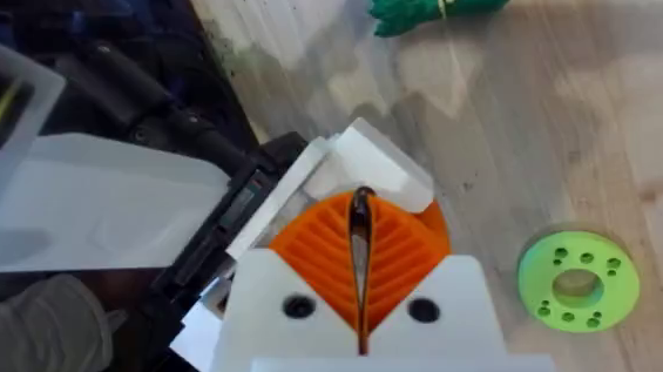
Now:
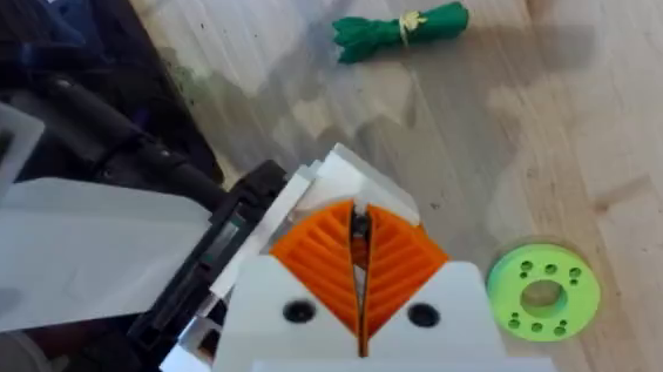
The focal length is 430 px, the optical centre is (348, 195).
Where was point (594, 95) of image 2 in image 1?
[649, 75]
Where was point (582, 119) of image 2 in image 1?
[633, 100]
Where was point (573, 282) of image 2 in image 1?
[610, 273]
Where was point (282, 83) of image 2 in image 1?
[319, 57]
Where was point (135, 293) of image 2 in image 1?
[157, 249]
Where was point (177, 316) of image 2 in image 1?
[198, 274]
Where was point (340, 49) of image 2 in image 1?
[377, 22]
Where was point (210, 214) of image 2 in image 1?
[229, 179]
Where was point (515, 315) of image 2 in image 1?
[546, 303]
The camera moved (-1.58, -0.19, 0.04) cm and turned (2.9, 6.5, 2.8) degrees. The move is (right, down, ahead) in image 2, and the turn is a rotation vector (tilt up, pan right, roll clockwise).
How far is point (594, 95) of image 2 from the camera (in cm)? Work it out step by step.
Same point in image 1: (649, 75)
Lens distortion: small
Without the rotation = (649, 75) rotated by (-2.9, -6.5, -2.8) degrees = (573, 93)
Disparity in x = 573 - 594 = -21 px
Pixels from centre = 573 - 348 = 225 px
Depth = (focal length * move right - pixels from centre * move ahead) / disparity = (430 * (-1.58) - 225 * 0.04) / (-21) = (-679.4 - 9) / (-21) = -688.4 / (-21) = 32.8 cm
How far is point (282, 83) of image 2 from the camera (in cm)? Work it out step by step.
Same point in image 1: (319, 57)
Lens distortion: small
Without the rotation = (319, 57) rotated by (-2.9, -6.5, -2.8) degrees = (264, 82)
Disparity in x = 264 - 282 = -18 px
Pixels from centre = 264 - 348 = -84 px
Depth = (focal length * move right - pixels from centre * move ahead) / disparity = (430 * (-1.58) - (-84) * 0.04) / (-18) = (-679.4 - (-3.36)) / (-18) = -676.04 / (-18) = 37.6 cm
